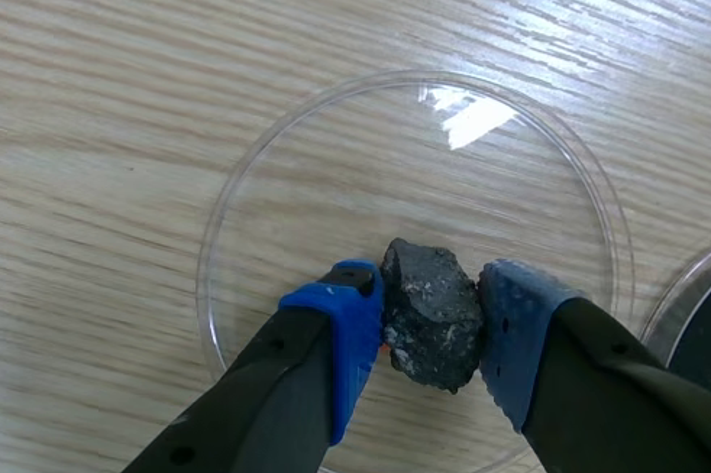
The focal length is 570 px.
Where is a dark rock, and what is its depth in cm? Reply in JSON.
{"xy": [432, 313], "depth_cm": 13.2}
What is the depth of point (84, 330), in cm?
12.5
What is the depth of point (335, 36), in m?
0.123
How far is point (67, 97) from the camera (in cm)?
11.9
